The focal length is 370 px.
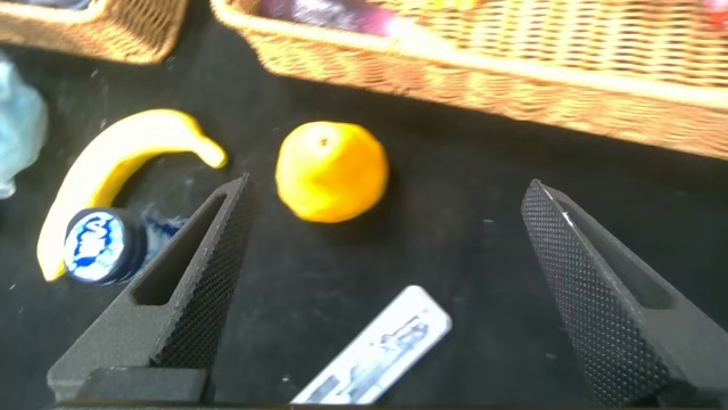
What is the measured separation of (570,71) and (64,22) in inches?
14.06

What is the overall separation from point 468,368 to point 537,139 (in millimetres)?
158

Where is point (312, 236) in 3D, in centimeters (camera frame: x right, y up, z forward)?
(-3.7, -2.1, 27.7)

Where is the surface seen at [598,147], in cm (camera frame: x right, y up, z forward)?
(15.4, 4.0, 23.8)

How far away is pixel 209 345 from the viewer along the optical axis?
0.292 feet

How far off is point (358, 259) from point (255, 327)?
9.5cm

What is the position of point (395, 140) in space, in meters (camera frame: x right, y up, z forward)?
(0.025, 0.050, 0.272)

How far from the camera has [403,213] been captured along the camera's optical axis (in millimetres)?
262

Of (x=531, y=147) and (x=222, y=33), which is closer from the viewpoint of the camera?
(x=531, y=147)

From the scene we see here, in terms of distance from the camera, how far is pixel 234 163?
30.3cm

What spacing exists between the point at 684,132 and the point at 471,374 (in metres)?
0.191

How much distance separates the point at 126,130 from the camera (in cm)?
29.8

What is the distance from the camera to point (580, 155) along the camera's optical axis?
24.0 cm

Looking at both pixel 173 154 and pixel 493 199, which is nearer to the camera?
pixel 493 199

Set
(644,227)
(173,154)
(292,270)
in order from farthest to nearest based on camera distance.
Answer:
(173,154), (292,270), (644,227)

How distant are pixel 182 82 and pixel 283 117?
4.28 inches

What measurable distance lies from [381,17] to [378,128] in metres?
0.074

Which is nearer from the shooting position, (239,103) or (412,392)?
(412,392)

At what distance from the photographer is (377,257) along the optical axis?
10.33 inches

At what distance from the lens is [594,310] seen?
86 mm

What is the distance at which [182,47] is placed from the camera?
13.11 inches

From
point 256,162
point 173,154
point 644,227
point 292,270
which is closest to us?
point 644,227

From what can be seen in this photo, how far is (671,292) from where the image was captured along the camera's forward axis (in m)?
0.080
